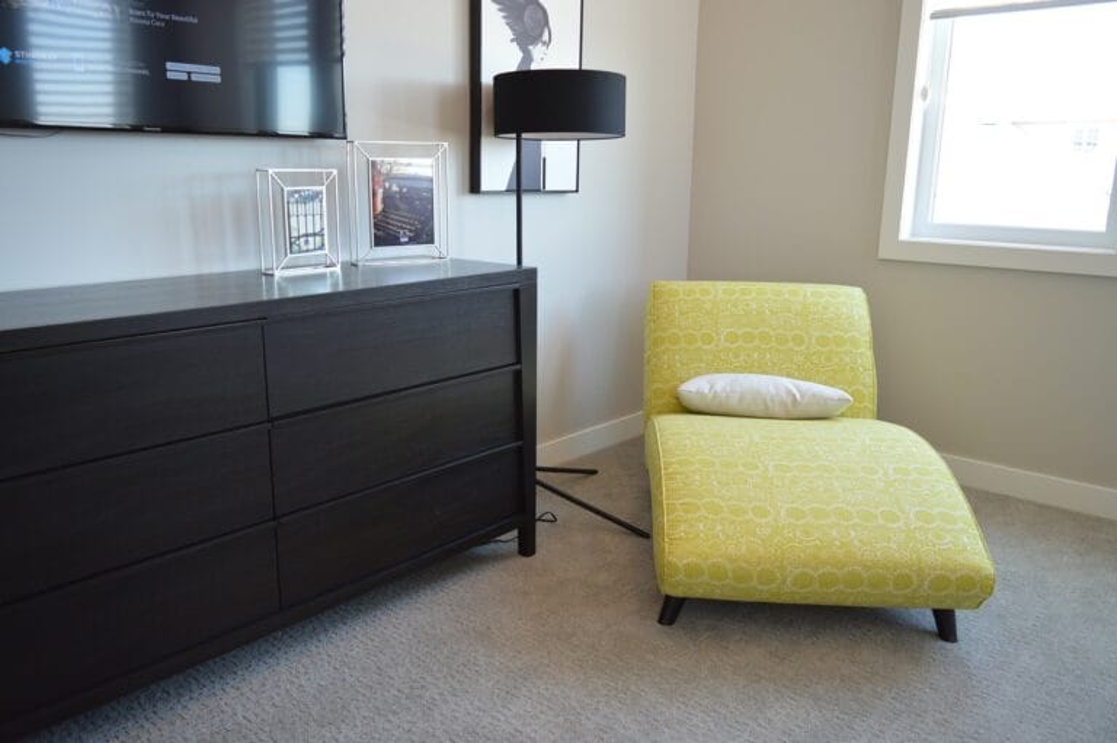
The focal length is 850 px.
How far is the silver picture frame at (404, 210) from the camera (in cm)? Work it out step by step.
Endpoints: (393, 140), (393, 261)
Actual span ≈ 34.5 cm
Span in the image = 261 - 140 = 121 px
Depth = focal length × actual span / span in the image = 850 × 34.5 / 121 = 242.4 cm
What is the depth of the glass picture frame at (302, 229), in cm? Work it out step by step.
Endpoints: (297, 168), (297, 274)
Actual span ≈ 27.8 cm
Span in the image = 274 - 168 = 106 px
Depth = focal length × actual span / span in the image = 850 × 27.8 / 106 = 222.9 cm
